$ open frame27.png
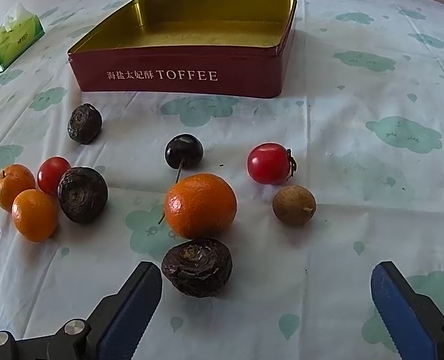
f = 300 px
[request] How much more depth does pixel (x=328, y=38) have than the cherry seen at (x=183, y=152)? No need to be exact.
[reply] 121 millimetres
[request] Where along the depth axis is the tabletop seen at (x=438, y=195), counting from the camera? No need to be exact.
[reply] 177 millimetres
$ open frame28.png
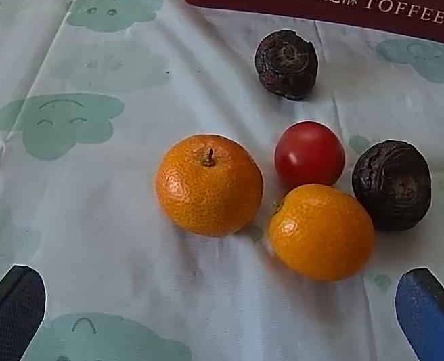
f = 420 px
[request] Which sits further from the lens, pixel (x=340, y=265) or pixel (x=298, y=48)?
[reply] Pixel (x=298, y=48)
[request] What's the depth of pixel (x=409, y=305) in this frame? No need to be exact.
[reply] 102 millimetres
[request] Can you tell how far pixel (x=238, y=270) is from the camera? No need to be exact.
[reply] 165 millimetres
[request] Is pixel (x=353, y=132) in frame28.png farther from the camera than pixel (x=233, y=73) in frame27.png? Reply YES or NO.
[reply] NO
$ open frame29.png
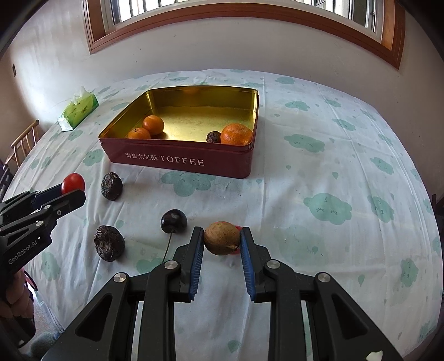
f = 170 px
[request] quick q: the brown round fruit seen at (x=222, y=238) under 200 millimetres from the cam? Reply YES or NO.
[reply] YES
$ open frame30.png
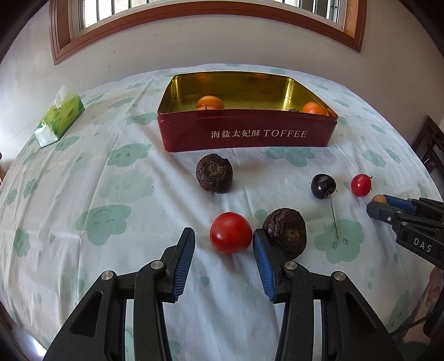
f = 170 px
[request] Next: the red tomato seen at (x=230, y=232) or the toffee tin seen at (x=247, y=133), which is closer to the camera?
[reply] The red tomato
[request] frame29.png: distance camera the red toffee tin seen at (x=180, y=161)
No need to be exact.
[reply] 209 millimetres
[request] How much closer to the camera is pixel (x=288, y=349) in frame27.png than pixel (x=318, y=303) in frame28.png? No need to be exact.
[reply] 24 millimetres
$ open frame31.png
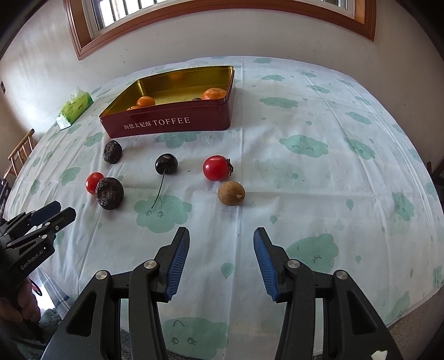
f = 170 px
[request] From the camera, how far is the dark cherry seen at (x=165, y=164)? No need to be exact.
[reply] 189 millimetres
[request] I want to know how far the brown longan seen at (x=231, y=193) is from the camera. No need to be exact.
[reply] 158 millimetres
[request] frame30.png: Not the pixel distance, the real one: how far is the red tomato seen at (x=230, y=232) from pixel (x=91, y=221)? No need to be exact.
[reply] 142 millimetres
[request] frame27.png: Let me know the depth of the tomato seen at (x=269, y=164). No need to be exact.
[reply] 187 millimetres
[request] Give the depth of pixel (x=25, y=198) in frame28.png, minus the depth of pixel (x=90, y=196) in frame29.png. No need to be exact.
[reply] -28 millimetres
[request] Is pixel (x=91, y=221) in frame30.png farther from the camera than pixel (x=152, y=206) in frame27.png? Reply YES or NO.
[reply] NO
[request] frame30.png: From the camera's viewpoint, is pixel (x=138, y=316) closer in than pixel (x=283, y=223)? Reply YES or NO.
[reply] YES
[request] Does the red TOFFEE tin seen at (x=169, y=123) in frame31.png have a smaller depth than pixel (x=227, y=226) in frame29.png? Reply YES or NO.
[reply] NO
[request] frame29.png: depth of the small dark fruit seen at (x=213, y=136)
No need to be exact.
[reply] 216 millimetres
